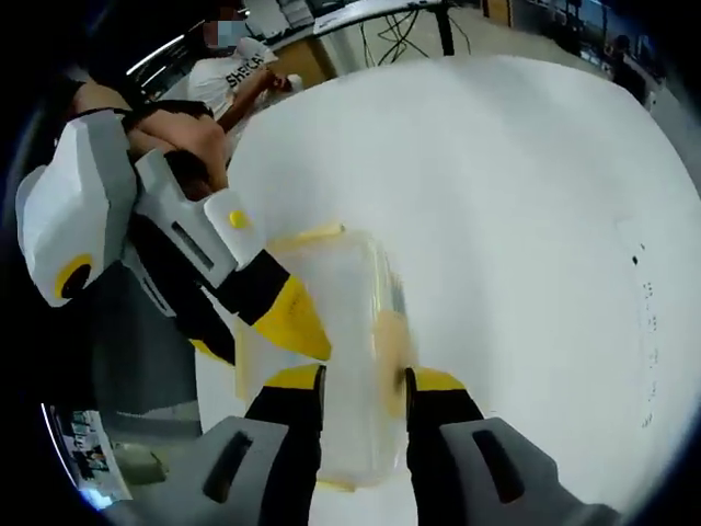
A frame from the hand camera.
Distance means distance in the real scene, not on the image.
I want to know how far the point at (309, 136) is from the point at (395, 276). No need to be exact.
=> about 0.27m
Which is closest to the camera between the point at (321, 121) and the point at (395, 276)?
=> the point at (395, 276)
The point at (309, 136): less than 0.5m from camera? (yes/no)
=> yes
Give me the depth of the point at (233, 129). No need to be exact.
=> about 0.64m
